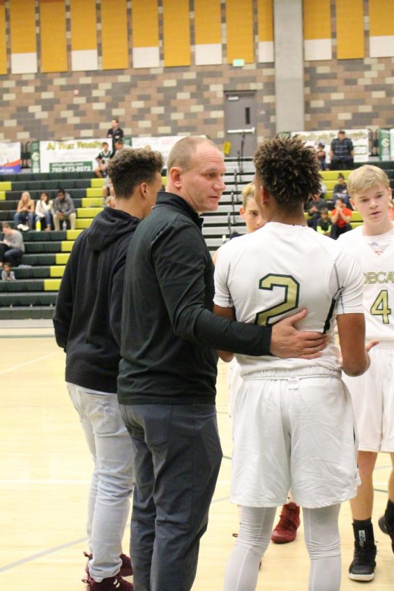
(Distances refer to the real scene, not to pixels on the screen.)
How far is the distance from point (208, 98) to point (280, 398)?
21.8 meters

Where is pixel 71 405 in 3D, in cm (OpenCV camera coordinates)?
(-115, 101, 755)

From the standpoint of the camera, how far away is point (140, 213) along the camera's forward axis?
304 centimetres

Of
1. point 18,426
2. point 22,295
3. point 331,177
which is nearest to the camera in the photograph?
point 18,426

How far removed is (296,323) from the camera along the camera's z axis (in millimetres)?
2418

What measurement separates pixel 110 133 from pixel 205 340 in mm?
19532

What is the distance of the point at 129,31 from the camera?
23.4m

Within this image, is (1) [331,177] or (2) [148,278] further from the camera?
(1) [331,177]

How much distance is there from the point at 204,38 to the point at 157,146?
466 cm

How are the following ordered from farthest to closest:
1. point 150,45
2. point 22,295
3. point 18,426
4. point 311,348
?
point 150,45
point 22,295
point 18,426
point 311,348

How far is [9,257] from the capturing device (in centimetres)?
1702

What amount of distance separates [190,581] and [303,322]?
84cm

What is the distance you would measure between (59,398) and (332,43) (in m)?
17.7

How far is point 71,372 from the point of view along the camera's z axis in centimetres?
314

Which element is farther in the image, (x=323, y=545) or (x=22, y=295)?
(x=22, y=295)

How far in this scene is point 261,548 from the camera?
2455 millimetres

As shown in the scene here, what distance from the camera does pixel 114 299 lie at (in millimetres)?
2881

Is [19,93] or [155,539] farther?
[19,93]

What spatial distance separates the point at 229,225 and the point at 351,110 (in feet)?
27.6

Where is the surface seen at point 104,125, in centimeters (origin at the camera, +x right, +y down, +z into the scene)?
(-268, -489, 2377)

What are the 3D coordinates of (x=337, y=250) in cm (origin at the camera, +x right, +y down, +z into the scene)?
(41, -13, 240)

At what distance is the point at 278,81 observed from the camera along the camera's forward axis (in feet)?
74.6

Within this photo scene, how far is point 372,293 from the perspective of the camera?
11.5ft
